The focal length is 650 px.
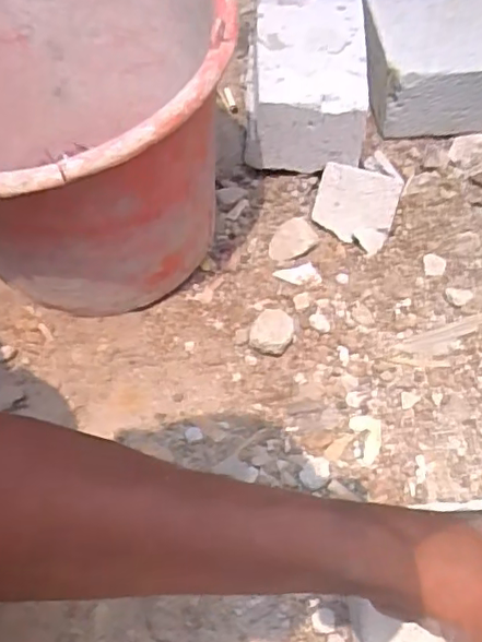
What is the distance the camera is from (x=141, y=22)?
55.8 centimetres

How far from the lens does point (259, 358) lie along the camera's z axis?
0.542 m

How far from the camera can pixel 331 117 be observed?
577mm

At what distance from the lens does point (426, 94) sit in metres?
0.612

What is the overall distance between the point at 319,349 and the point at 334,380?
31 mm

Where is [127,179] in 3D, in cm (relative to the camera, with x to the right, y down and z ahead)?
(-6.9, -8.6, 41.3)

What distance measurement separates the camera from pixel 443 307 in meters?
0.553

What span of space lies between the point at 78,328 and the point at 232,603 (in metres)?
0.265

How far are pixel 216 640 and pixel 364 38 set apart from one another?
1.732ft

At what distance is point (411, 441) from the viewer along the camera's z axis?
0.496 m

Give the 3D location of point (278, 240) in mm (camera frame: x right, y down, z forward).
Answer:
(34, -72, 591)

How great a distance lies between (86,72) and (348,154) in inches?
9.65

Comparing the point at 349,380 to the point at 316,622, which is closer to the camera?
the point at 316,622

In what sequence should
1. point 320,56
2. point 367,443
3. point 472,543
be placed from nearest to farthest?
point 472,543
point 367,443
point 320,56

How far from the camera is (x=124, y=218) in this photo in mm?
453

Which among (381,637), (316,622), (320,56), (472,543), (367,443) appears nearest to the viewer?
(472,543)

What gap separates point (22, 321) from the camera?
0.574 m

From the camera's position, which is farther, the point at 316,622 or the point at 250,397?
the point at 250,397

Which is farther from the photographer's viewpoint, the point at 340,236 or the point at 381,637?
the point at 340,236

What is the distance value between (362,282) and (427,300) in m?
0.060

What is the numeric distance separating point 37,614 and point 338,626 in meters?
0.209

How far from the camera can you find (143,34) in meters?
0.564

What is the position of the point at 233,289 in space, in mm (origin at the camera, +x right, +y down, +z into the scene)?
(-6, -27, 581)
